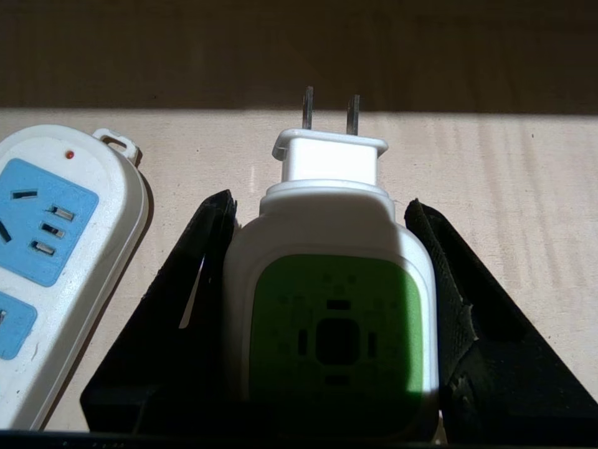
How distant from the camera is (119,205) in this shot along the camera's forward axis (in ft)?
0.476

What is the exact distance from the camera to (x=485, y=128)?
0.196m

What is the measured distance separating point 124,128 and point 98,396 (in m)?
0.147

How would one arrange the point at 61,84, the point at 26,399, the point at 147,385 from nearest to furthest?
1. the point at 147,385
2. the point at 26,399
3. the point at 61,84

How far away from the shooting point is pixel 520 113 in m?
0.199

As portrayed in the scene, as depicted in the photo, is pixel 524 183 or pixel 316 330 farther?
pixel 524 183

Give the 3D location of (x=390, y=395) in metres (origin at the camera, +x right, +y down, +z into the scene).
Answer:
(0.017, 0.032, 0.075)

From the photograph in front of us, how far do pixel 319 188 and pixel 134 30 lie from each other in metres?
0.156

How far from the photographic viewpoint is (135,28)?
0.192m

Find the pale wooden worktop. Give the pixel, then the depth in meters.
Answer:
[541,219], 0.190 meters

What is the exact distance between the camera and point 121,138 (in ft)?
0.562

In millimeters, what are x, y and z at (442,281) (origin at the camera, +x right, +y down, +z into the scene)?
(32, 13, 90)

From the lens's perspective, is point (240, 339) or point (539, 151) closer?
point (240, 339)

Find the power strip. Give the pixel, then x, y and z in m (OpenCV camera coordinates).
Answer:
(5,275), at (-0.101, 0.018, 0.134)

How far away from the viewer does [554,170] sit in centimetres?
19.5

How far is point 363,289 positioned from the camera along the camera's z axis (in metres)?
0.079

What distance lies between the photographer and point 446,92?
0.198 meters

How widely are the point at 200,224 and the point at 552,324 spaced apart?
0.166m

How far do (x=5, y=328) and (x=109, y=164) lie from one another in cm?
6.6
